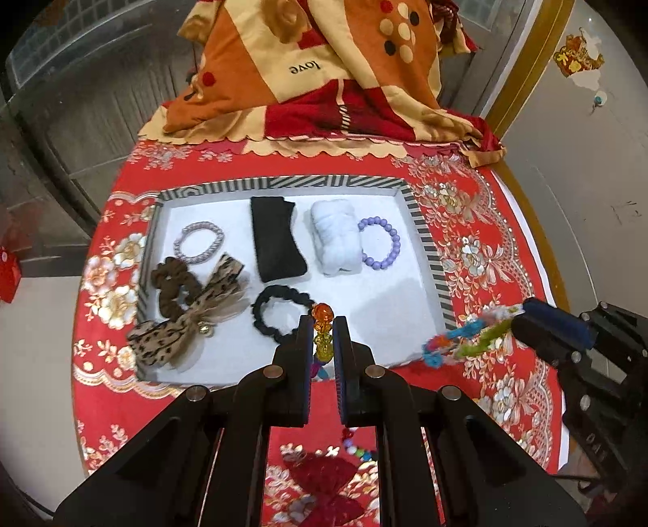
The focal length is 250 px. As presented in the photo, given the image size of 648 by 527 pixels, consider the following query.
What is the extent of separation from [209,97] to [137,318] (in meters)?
0.394

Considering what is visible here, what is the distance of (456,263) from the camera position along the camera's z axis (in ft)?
1.030

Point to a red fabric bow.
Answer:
(324,491)

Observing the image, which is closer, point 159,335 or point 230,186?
point 159,335

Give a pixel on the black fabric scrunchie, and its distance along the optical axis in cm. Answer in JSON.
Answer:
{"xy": [280, 314], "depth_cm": 25.5}

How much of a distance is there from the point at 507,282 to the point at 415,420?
1.214ft

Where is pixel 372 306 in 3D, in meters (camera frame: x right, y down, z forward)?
(0.058, 0.046, 0.271)

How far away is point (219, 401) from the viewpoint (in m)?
0.068

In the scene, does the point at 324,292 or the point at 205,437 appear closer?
the point at 205,437

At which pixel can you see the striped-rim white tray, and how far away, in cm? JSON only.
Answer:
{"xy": [425, 239], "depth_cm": 28.8}

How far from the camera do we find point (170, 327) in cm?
20.3

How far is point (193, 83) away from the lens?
0.363 m

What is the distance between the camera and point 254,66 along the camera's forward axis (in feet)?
1.096

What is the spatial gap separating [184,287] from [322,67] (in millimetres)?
441

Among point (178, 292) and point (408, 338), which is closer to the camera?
point (178, 292)

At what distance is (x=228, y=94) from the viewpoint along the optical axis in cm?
34.7

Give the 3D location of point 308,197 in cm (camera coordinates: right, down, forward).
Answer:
(-1.7, -8.9, 32.2)

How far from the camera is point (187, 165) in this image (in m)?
0.335

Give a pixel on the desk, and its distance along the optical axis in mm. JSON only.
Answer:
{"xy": [482, 260], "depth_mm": 322}

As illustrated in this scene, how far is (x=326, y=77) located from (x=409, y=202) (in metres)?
0.292

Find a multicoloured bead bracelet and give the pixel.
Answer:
(358,451)

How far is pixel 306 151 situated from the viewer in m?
0.365
